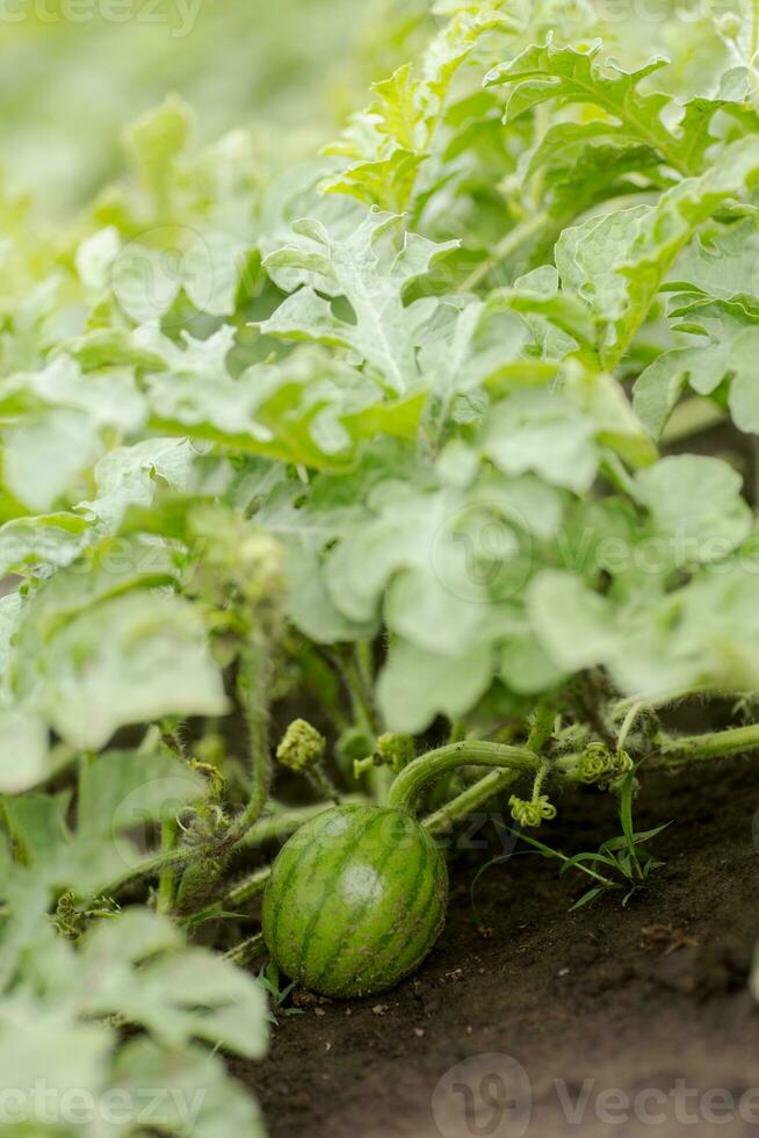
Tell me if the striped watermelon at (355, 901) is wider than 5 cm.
yep
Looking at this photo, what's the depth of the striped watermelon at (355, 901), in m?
0.837 m
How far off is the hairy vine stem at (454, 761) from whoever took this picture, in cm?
85.4 cm
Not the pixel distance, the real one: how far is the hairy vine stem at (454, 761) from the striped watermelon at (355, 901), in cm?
8.0 cm
